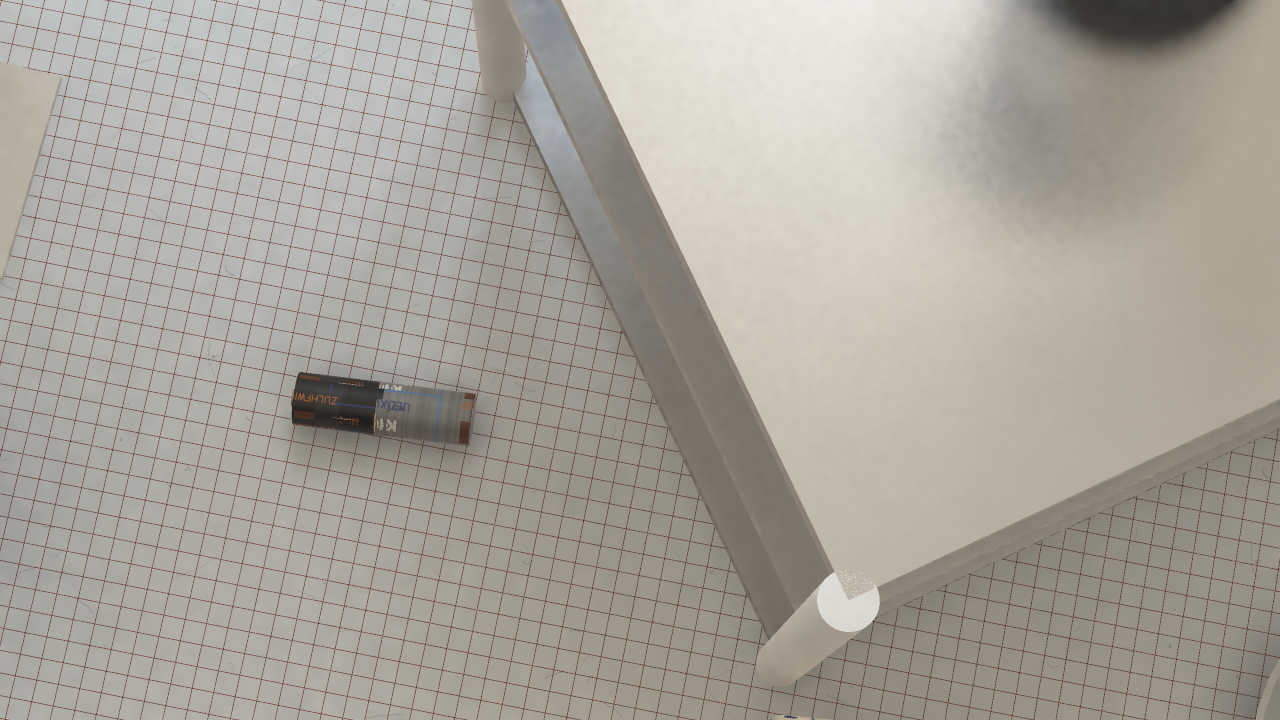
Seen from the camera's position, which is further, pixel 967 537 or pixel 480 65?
pixel 480 65

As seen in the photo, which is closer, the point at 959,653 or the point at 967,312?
the point at 967,312

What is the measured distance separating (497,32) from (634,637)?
24.3cm

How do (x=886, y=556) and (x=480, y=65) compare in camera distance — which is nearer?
(x=886, y=556)

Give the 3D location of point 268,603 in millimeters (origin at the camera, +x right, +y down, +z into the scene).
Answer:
(-145, 95, 1081)

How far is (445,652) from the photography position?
1.079 metres

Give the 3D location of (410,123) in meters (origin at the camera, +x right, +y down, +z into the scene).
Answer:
(-0.093, -0.096, 1.116)

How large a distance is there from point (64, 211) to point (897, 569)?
1.454ft

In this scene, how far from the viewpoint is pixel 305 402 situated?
1074 millimetres

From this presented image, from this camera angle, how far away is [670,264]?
0.960 m

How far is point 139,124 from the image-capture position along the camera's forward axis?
3.653 feet

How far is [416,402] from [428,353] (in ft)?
0.102

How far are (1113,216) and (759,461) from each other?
174mm

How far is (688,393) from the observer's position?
108.6cm

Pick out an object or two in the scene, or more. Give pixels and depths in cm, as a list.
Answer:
- battery (383, 409): 107.4 cm

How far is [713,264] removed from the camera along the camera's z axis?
824 mm

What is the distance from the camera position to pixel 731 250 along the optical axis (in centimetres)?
82.5

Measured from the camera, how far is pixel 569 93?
96.9 cm
